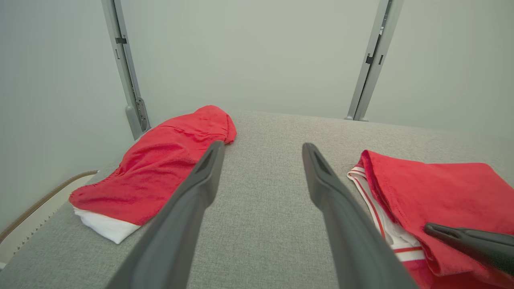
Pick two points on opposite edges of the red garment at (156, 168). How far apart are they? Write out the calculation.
True span ≈ 24.3 cm
Opposite edges: (101, 213), (225, 113)
Span in the image = √((225 - 101)² + (213 - 113)²) = 159 px
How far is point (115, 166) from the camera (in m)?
0.33
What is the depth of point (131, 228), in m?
0.21
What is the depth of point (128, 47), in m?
0.81
